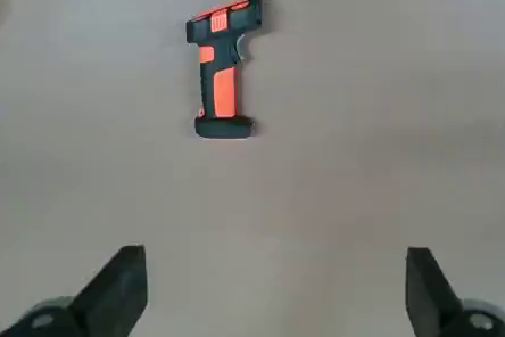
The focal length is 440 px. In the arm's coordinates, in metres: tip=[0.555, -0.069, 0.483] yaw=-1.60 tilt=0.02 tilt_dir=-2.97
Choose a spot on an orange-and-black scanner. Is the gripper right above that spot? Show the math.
Orange-and-black scanner: at (217, 30)
Spot straight below the gripper: (300, 97)
Gap right in the image ~ -0.103 m
Gap up in the image ~ 0.094 m
Image right, in the arm's axes = (cos(yaw), sin(yaw)) = (cos(-1.60), sin(-1.60)) = (-0.029, -1.000)
Image up, in the arm's axes = (-sin(yaw), cos(yaw)) = (1.000, -0.029)
Move = gap right * image right + gap up * image up = -0.103 * (-0.029, -1.000) + 0.094 * (1.000, -0.029) = (0.097, 0.100) m
Target = tip + move = (0.555, -0.069) + (0.097, 0.100) = (0.652, 0.031) m
Distance to move = sqrt(0.097**2 + 0.100**2) = 0.139 m
Lined up (within 0.02 m)? 0.139 >= 0.02, so no
